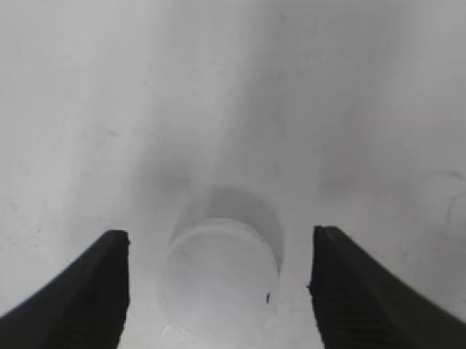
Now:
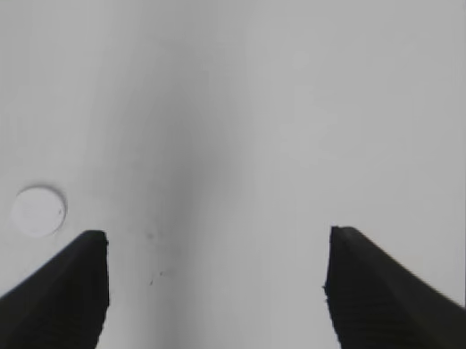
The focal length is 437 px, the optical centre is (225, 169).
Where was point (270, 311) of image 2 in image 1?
out of view
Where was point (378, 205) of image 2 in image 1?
out of view
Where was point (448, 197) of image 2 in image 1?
out of view
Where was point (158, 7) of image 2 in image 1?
out of view
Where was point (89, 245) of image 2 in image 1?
on the gripper
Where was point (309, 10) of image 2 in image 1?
out of view
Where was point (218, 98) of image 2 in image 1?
out of view
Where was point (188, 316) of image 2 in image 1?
out of view
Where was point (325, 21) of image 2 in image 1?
out of view
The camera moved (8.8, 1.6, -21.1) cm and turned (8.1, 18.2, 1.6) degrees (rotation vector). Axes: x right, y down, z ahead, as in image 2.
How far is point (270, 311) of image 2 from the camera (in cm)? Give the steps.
Same point in image 1: out of view, so can't triangulate
Depth ≈ 36.8 cm
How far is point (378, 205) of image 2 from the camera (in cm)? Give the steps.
Same point in image 1: out of view, so can't triangulate
Depth ≈ 40.0 cm
